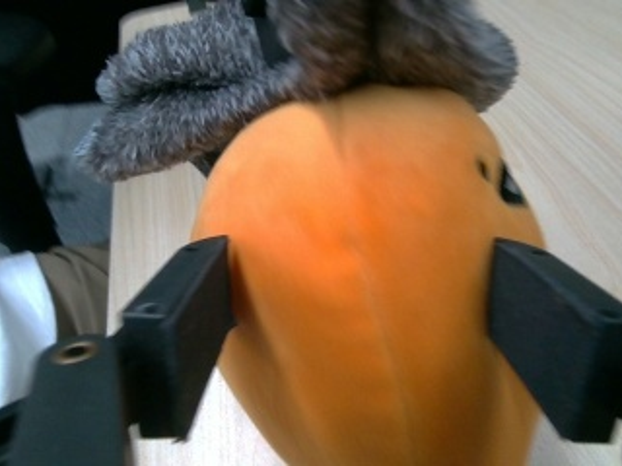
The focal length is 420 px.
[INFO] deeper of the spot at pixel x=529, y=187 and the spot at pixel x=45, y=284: the spot at pixel x=45, y=284
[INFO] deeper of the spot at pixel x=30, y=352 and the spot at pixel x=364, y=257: the spot at pixel x=30, y=352
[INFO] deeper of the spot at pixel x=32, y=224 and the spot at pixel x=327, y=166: the spot at pixel x=32, y=224
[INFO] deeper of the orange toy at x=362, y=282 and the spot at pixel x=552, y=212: the spot at pixel x=552, y=212
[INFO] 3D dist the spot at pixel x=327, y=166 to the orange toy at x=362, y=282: 2.5 centimeters
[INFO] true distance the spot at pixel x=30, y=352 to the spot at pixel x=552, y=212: 35.3 centimeters
